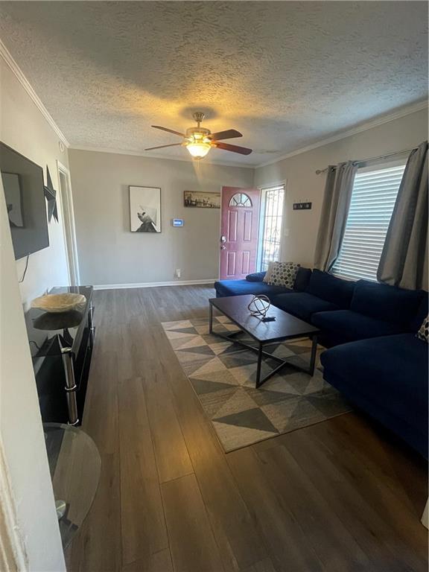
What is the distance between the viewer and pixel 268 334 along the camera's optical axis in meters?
2.26

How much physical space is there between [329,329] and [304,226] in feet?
6.81

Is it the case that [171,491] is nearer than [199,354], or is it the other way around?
[171,491]

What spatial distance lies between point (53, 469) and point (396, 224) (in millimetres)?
3472

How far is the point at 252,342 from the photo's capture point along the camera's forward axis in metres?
3.12

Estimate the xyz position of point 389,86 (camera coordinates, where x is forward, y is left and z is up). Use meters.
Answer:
(2.24, -1.52, 1.74)

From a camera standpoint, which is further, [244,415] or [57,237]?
[57,237]

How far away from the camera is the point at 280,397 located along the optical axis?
2145mm

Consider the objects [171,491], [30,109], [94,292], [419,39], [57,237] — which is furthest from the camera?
[94,292]

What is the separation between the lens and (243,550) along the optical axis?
1.16m

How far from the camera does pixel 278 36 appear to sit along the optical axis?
1.67m

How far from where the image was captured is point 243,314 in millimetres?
2738

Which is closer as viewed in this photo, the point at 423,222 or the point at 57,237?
the point at 423,222

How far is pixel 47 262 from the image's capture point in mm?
2820

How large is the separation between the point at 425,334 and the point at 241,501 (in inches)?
76.7

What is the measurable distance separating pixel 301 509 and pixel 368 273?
276 cm

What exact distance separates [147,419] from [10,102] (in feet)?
8.74

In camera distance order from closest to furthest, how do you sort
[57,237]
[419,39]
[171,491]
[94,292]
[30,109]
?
[171,491] < [419,39] < [30,109] < [57,237] < [94,292]

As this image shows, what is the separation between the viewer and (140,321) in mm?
3635

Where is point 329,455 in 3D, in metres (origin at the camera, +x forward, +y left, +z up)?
(1.63, -0.73, -1.07)

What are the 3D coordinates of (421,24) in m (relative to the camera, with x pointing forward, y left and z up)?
(1.54, -1.24, 1.56)

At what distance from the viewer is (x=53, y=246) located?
315 centimetres

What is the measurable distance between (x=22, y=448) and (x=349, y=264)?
378 cm
